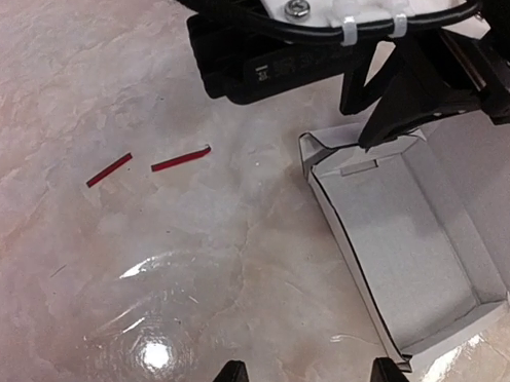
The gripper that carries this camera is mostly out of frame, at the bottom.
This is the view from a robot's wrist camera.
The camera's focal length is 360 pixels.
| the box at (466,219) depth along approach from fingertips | 5 inches. |
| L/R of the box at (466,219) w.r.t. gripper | Right. |
